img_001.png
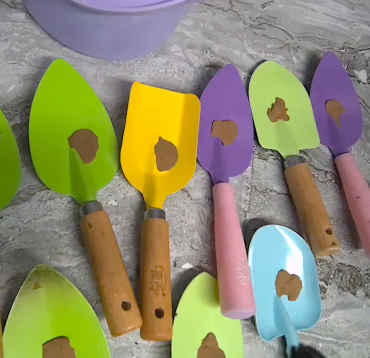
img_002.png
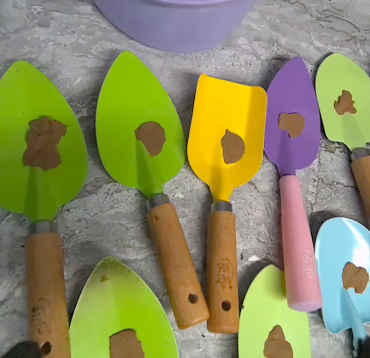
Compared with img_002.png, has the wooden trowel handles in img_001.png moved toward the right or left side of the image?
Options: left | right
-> left
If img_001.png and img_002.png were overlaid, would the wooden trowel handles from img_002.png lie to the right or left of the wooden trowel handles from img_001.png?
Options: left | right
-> right
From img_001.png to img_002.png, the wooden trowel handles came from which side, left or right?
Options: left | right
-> left
